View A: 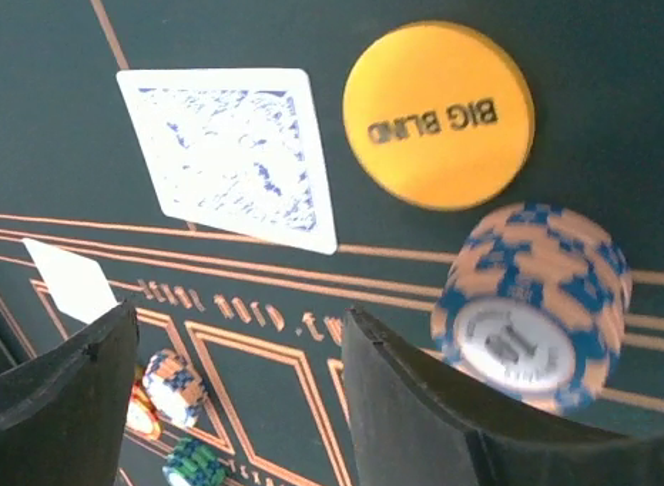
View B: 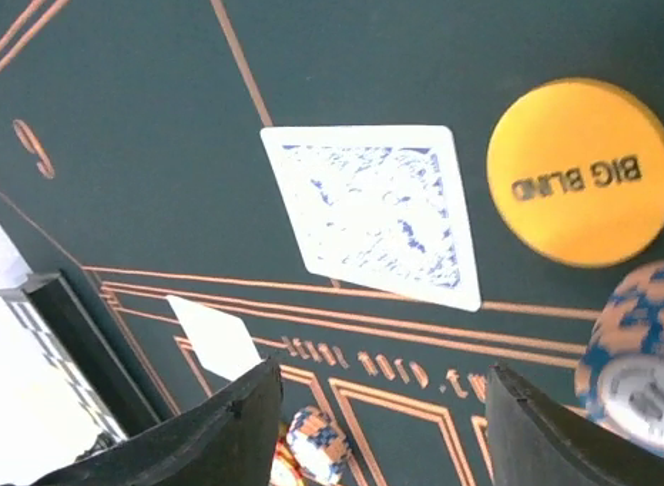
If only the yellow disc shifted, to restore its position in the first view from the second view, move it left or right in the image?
Left.
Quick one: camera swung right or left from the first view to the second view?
Left.
